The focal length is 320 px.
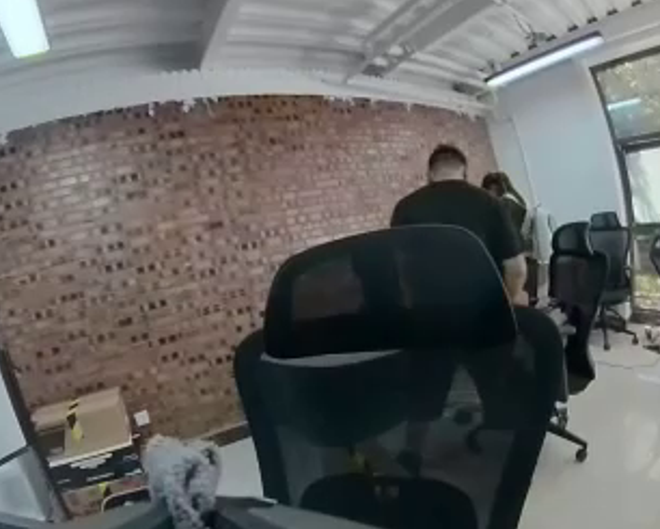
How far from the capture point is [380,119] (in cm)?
272.4

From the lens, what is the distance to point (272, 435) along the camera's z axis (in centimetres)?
49.0

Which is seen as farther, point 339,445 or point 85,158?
point 85,158

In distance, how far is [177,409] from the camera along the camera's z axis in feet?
5.46

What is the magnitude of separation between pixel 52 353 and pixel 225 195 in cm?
140.3

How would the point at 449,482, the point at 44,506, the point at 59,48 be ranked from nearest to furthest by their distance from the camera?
the point at 449,482 < the point at 44,506 < the point at 59,48

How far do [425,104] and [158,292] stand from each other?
9.088ft

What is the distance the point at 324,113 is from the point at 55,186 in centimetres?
187.1

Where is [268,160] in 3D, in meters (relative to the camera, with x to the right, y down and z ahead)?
(-0.366, -0.680, 2.145)

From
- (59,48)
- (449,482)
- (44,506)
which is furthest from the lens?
(59,48)

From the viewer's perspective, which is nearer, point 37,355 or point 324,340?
point 324,340

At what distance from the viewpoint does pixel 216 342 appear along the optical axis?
1.85m

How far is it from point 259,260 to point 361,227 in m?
0.83

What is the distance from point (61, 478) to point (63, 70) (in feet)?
7.66

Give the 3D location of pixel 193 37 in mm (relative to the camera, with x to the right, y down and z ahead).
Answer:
(-735, -1510, 1871)

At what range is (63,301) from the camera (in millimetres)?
1359

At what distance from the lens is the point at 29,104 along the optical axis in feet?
4.37

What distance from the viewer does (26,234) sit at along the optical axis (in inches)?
50.27

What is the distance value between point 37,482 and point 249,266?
1767 mm

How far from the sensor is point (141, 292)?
5.310ft

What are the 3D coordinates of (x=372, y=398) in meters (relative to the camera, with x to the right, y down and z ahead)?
(0.067, 0.182, 0.453)

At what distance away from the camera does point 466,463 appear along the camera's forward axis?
42.3 cm

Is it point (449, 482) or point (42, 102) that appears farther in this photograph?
point (42, 102)
